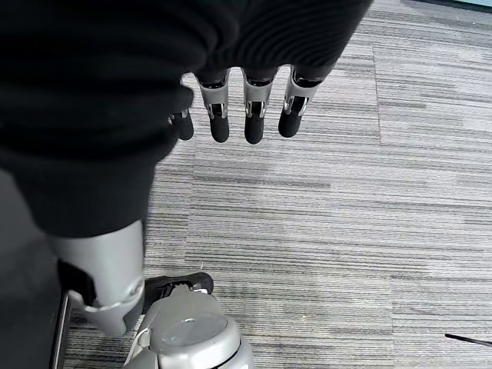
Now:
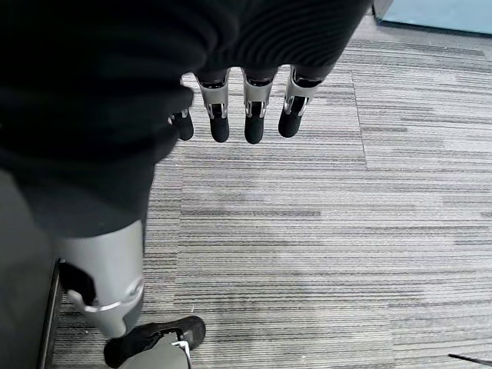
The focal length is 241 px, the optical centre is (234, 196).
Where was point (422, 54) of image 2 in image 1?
[448, 28]
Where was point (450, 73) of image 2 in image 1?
[475, 50]
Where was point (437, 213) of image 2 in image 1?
[448, 191]
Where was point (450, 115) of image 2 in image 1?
[472, 93]
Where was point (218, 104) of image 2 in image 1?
on the gripper
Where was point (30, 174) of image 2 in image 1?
on the gripper
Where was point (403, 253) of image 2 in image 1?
[410, 228]
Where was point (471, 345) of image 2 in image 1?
[471, 320]
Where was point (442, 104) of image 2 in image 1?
[464, 82]
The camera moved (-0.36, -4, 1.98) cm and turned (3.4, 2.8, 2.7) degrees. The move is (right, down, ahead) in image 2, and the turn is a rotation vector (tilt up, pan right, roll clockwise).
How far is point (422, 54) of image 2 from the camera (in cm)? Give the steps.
Match in image 1: (448, 28)
Lens distortion: small
Corrected for the turn = (448, 28) rotated by (-3.4, -2.8, -2.7) degrees = (413, 46)
Parallax in x = 413 - 422 = -9 px, too small to triangulate
Depth ≈ 68.3 cm
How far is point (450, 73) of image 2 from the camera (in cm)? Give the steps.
Match in image 1: (475, 50)
Lens distortion: too large to triangulate
Depth ≈ 67.2 cm
